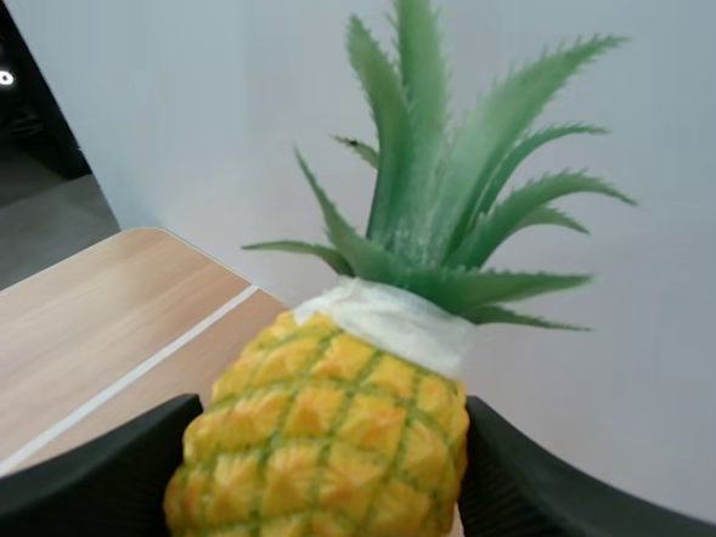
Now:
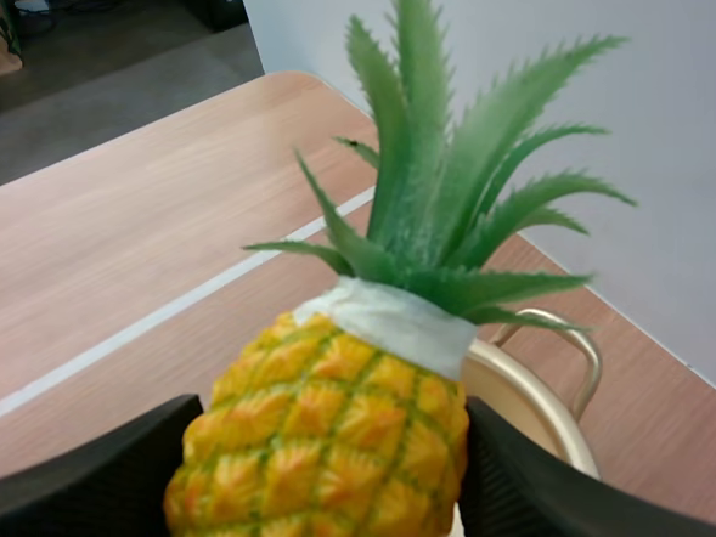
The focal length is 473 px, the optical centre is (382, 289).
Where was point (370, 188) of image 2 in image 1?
[213, 313]
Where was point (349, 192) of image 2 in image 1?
[196, 319]
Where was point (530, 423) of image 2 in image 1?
hidden
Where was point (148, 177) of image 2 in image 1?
[14, 331]
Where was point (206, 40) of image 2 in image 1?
[58, 189]
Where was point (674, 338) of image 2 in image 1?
hidden
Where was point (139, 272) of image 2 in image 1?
[10, 413]
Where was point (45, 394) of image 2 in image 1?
out of view
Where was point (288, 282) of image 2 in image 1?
[149, 397]
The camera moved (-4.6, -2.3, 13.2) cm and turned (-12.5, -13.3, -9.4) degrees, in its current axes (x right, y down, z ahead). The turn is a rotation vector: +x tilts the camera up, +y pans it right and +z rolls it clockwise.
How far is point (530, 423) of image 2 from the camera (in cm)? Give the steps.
Match in image 1: hidden, so can't triangulate
Depth ≈ 22.1 cm
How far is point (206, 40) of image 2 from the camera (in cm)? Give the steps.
Match in image 1: (58, 189)
Lens distortion: small
Corrected for the turn = (58, 189) rotated by (12.5, 13.3, 9.4) degrees = (208, 51)
Disparity in y = 51 − 40 = 11 px
Pixels from centre = 51 − 289 = -238 px
Depth = (focal length × move down − pixels from centre × move ahead) ÷ disparity = (473 × (-2.3) − (-238) × 13.2) ÷ 11 = (-1087.9 − (-3141.6)) ÷ 11 = 2053.7 ÷ 11 = 186.7 cm
